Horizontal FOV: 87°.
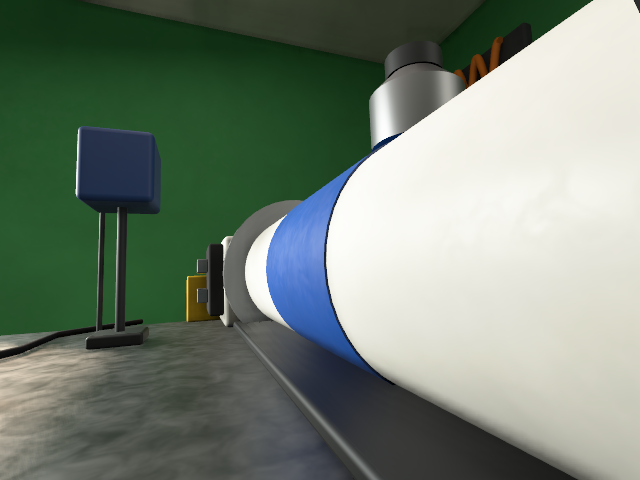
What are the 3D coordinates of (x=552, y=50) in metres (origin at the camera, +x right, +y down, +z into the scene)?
(0.157, -0.128, 0.229)

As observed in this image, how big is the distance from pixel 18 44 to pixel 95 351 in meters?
2.471

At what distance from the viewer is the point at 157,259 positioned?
2.419 meters

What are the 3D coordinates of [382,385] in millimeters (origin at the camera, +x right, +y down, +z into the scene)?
(97, 225, 523)

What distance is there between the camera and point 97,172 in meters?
1.056

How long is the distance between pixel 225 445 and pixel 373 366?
0.728 feet

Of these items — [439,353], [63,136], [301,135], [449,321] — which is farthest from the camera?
[301,135]

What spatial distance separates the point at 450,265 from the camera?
0.261 metres

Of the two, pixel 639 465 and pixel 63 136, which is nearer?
pixel 639 465

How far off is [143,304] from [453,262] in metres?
2.525

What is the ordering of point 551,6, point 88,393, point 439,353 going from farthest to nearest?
point 551,6
point 88,393
point 439,353

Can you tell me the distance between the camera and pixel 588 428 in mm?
196

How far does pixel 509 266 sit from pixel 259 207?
8.499 ft

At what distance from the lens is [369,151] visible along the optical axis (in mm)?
3131

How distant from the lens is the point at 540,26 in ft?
7.063

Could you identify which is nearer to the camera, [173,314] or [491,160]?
[491,160]

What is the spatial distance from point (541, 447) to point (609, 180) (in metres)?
0.210

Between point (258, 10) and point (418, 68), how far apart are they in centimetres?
254.1

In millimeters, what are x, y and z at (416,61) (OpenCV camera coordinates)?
(175, -323, 612)

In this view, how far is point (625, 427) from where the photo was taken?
0.575 ft

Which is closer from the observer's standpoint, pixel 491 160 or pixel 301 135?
pixel 491 160

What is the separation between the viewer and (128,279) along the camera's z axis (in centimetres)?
234.3

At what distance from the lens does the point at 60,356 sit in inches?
37.82
